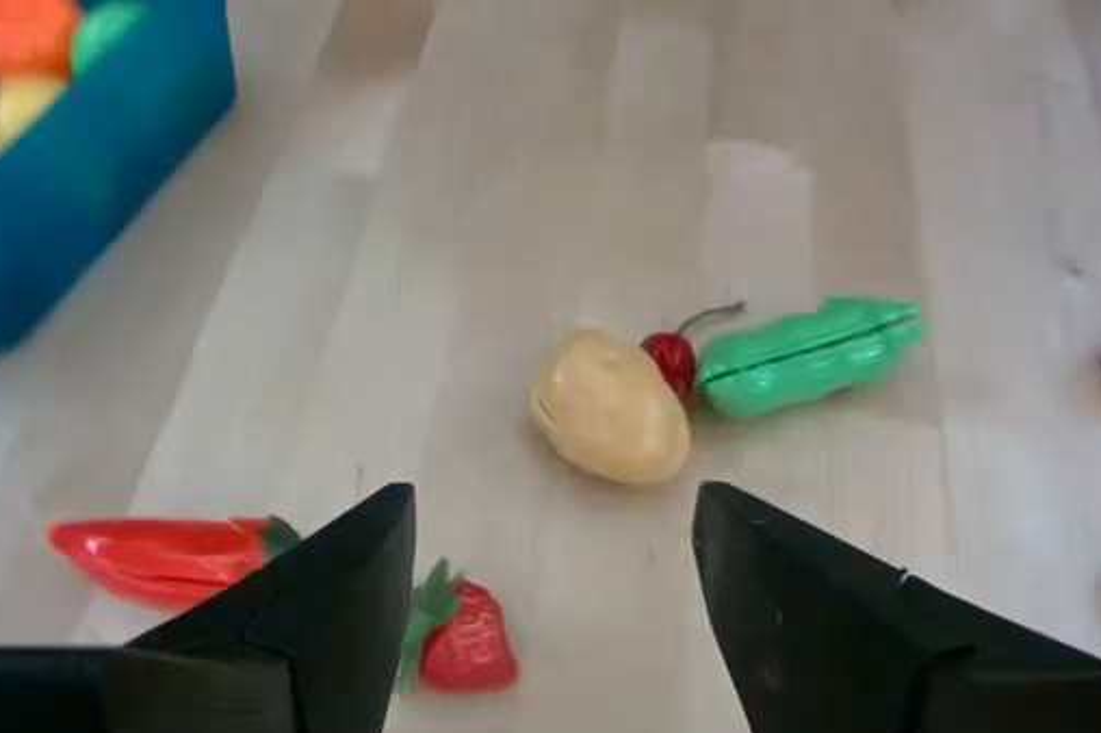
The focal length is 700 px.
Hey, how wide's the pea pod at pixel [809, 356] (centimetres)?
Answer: Probably around 3.1 cm.
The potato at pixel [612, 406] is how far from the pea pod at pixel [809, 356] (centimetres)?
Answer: About 7.5 cm.
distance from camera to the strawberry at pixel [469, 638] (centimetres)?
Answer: About 19.5 cm.
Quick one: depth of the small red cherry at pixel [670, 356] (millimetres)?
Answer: Roughly 247 mm from the viewpoint.
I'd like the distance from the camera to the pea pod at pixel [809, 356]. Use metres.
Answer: The depth is 0.239 m.
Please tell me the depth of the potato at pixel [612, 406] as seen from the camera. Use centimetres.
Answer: Its depth is about 22.1 cm.
